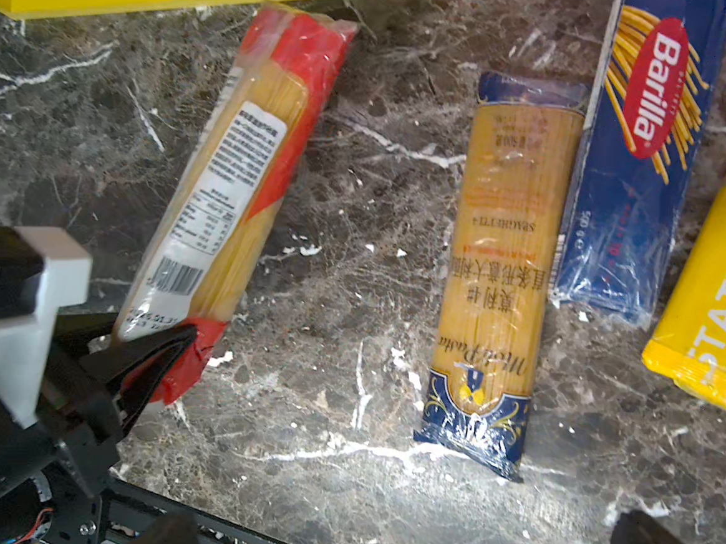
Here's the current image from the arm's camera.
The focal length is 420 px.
If the camera panned left, would the red-ended pack's distance from the centre of the view grow? no
Of two statements, 'the red-ended pack is left of the centre' and 'the red-ended pack is right of the centre', which is false, the second or the first? the second
